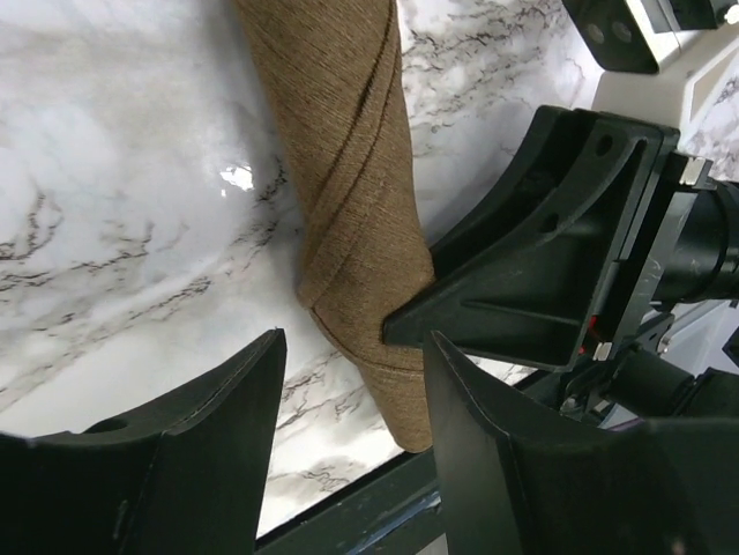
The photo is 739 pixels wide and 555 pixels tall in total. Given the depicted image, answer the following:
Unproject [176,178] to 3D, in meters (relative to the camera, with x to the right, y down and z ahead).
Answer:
(-0.068, -0.036, 0.156)

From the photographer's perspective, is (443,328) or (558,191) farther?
(443,328)

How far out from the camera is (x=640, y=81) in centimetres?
17.6

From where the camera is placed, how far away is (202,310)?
18.2 cm

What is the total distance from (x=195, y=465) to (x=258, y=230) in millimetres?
122

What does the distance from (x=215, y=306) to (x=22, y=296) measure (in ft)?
0.208

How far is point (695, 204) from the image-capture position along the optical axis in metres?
0.185

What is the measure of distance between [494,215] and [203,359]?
0.466 ft

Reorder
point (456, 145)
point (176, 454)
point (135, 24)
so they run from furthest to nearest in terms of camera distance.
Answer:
point (456, 145), point (135, 24), point (176, 454)

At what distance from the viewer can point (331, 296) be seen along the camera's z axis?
17.6 centimetres

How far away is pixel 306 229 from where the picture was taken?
0.549 feet

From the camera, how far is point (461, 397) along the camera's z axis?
0.090 meters

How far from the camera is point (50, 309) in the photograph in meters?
0.150

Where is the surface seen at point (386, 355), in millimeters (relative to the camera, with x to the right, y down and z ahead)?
(6, 31, 194)

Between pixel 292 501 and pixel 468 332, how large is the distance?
0.516 ft

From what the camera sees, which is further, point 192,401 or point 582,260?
point 582,260

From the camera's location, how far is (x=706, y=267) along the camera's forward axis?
189 mm

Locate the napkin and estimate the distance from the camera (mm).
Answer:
[346,174], 149 mm
